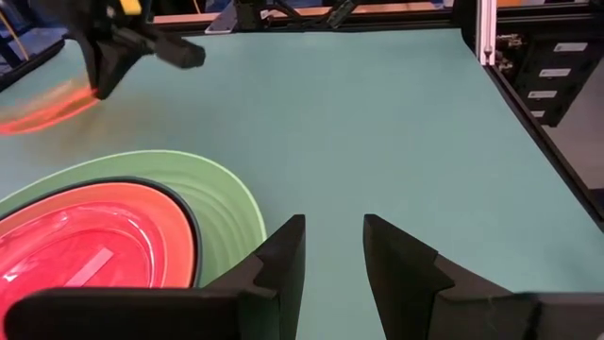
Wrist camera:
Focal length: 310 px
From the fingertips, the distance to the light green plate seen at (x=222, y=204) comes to 168 mm.
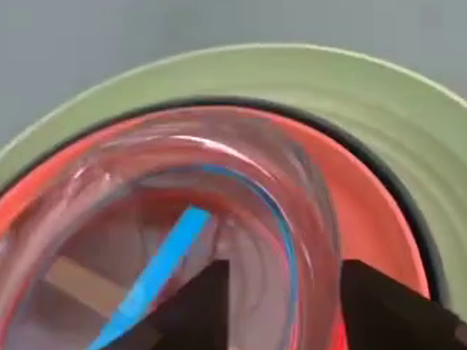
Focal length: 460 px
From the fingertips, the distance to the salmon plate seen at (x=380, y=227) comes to 74 mm.
